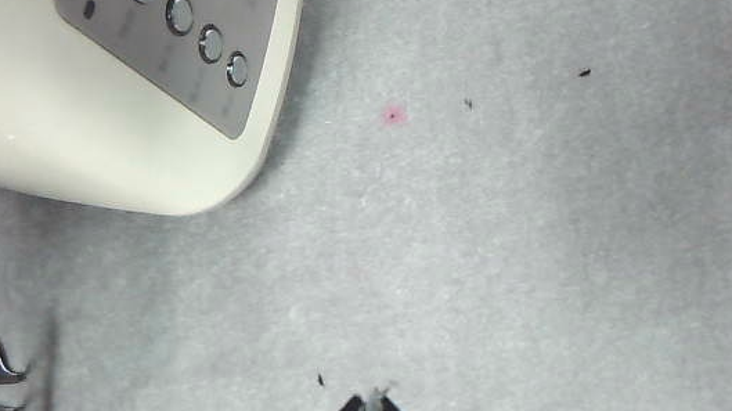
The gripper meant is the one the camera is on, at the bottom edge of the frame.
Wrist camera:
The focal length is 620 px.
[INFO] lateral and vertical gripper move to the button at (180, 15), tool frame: 2.7 inches left; 3.2 inches up
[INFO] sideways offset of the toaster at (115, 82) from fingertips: 3.3 inches left
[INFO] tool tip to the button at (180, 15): 6.3 inches
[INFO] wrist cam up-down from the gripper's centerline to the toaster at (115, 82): 2.4 inches up
